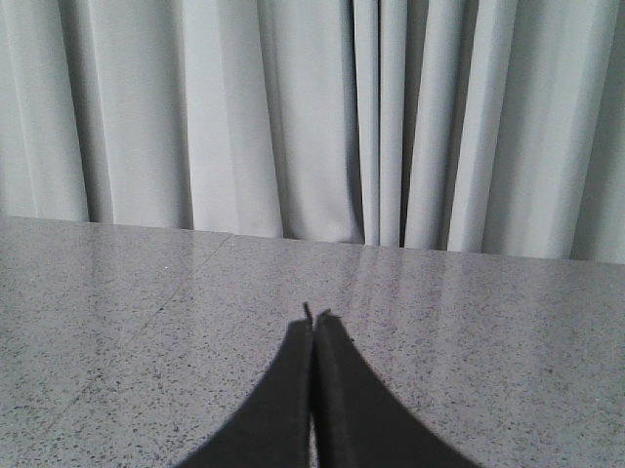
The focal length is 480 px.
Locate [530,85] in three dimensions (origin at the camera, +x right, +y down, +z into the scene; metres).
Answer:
(0.268, -0.173, 0.602)

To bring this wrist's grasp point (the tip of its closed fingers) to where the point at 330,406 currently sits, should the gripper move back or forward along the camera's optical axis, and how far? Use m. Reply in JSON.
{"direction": "back", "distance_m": 0.040}

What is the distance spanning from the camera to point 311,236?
718 millimetres

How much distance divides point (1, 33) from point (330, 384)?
0.755 meters

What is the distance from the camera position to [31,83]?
2.127ft

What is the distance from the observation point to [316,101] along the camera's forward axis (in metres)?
0.655

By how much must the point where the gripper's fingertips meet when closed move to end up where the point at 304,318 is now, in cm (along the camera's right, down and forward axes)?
(-1.2, 5.8, 33.6)

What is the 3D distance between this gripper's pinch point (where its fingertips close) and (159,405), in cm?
25.1

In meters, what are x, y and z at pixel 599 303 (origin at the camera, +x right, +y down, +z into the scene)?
(0.298, 0.084, 0.509)

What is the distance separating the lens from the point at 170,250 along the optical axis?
60.9 centimetres

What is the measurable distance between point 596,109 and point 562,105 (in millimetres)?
38

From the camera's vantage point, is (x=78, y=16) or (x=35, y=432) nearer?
(x=35, y=432)

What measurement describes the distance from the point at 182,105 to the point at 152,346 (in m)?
0.402

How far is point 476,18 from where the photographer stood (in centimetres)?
58.9

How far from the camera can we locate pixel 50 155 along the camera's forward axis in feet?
2.251

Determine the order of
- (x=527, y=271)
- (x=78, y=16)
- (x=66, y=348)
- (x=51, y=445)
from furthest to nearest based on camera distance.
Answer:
(x=78, y=16)
(x=527, y=271)
(x=66, y=348)
(x=51, y=445)

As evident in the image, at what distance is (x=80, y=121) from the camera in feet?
2.276

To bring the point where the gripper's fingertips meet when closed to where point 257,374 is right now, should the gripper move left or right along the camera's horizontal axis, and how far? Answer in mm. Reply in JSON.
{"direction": "left", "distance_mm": 45}

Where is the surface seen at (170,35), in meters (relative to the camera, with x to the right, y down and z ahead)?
(-0.198, -0.256, 0.655)

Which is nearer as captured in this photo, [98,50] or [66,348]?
[66,348]

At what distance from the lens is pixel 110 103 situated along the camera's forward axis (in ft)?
2.135

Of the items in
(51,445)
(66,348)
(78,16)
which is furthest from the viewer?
(78,16)

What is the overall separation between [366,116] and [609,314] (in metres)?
0.357

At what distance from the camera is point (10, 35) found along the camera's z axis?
630 millimetres

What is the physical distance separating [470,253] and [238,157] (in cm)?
34.1

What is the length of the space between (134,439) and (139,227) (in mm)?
441
